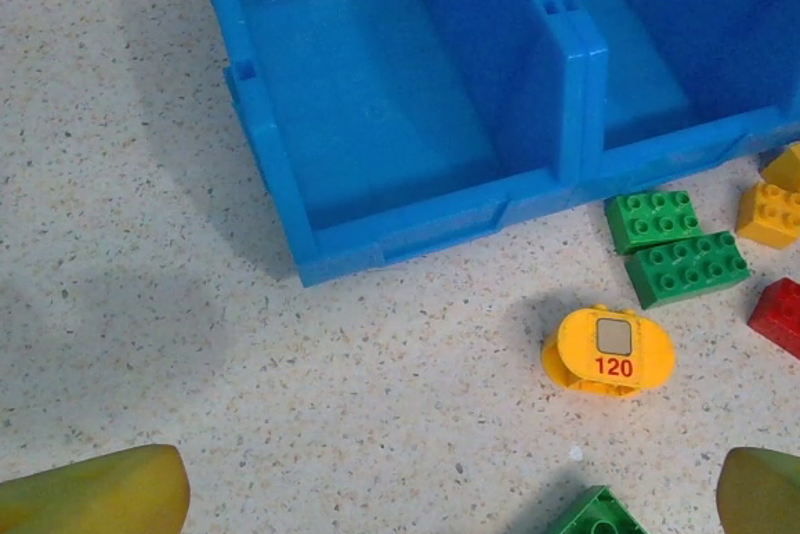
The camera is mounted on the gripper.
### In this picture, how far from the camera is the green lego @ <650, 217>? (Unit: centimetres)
Looks like 32.5 cm.

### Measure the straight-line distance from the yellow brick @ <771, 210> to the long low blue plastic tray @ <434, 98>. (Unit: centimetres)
Estimated: 22.6 cm.

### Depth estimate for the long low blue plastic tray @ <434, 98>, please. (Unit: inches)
It's 14.2 in away.

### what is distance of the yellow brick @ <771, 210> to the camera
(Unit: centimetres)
About 33.3 cm.

